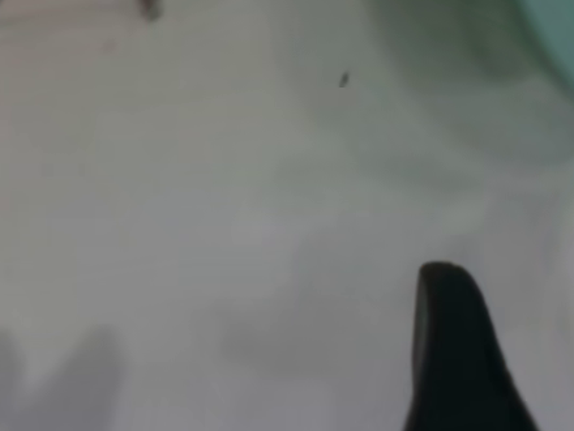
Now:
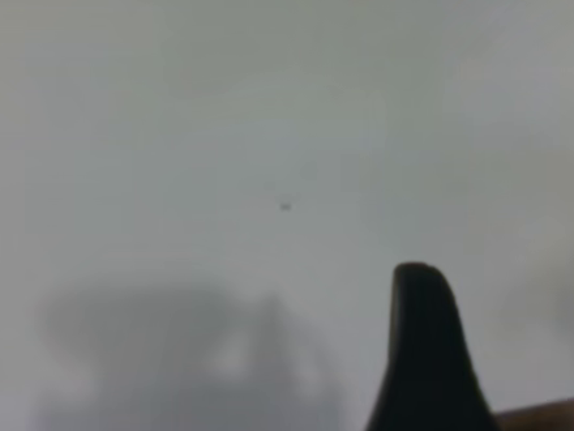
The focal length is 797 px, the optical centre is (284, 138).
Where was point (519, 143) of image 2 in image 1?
[174, 328]
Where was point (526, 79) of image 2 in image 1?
[176, 231]
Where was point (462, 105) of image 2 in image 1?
[86, 284]
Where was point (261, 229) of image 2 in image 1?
out of view
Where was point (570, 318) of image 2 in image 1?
out of view
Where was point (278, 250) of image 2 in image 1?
out of view
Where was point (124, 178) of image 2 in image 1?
out of view
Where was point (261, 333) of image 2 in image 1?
out of view
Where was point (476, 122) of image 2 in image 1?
[110, 308]
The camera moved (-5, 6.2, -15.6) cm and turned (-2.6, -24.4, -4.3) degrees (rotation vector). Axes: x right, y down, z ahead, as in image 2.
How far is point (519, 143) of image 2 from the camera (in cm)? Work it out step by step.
Same point in image 1: (174, 328)
Lens distortion: small
With the camera's turn undone = (174, 328) rotated by (2.6, 24.4, 4.3) degrees = (507, 299)
Parallax in y = 299 - 143 = 156 px
Pixels from centre = 299 - 138 = 161 px
Depth = (focal length * move down - pixels from centre * move ahead) / parallax = (797 * 6.2 - 161 * (-15.6)) / 156 = (4941.4 - (-2511.6)) / 156 = 7453 / 156 = 47.8 cm
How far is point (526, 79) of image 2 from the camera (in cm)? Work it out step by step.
Same point in image 1: (176, 231)
Lens distortion: small
With the camera's turn undone = (176, 231) rotated by (2.6, 24.4, 4.3) degrees = (517, 201)
Parallax in y = 201 - 79 = 122 px
Pixels from centre = 201 - 138 = 63 px
Depth = (focal length * move down - pixels from centre * move ahead) / parallax = (797 * 6.2 - 63 * (-15.6)) / 122 = (4941.4 - (-982.8)) / 122 = 5924.2 / 122 = 48.6 cm
